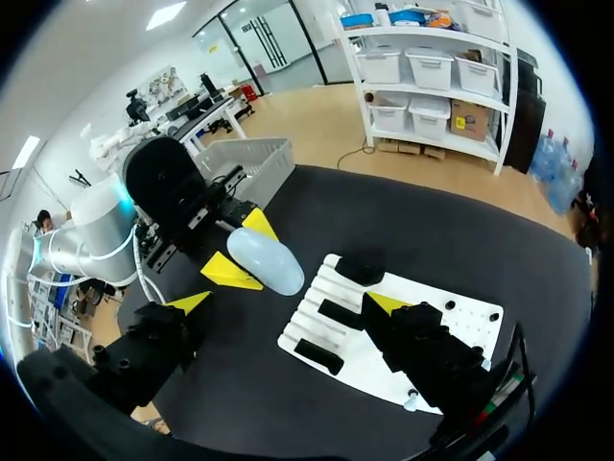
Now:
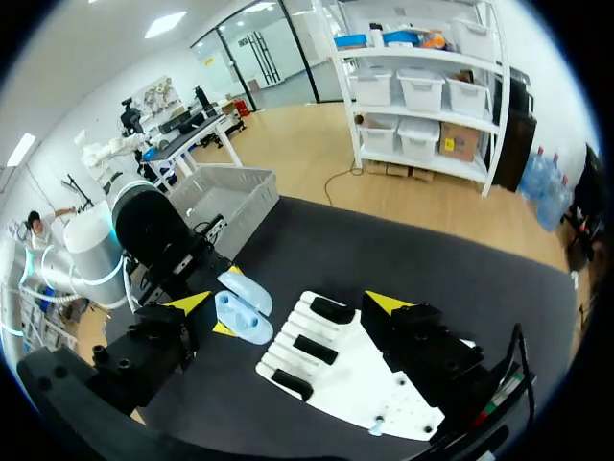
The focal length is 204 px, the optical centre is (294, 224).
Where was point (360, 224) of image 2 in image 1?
[380, 187]
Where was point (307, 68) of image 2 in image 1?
[313, 51]
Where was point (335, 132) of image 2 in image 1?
[345, 112]
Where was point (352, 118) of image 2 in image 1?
[362, 96]
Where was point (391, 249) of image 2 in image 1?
[413, 210]
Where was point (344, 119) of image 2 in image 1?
[354, 100]
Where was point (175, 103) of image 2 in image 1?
[180, 91]
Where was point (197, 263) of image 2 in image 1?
[214, 214]
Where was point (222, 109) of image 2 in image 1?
[229, 94]
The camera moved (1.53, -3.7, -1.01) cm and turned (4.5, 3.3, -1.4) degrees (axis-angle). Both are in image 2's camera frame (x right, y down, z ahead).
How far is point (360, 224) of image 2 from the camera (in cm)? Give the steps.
Same point in image 1: (380, 187)
Lens distortion: too large to triangulate
Depth ≈ 37.8 cm
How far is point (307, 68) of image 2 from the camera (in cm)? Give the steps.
Same point in image 1: (313, 51)
Lens distortion: too large to triangulate
Depth ≈ 271.1 cm
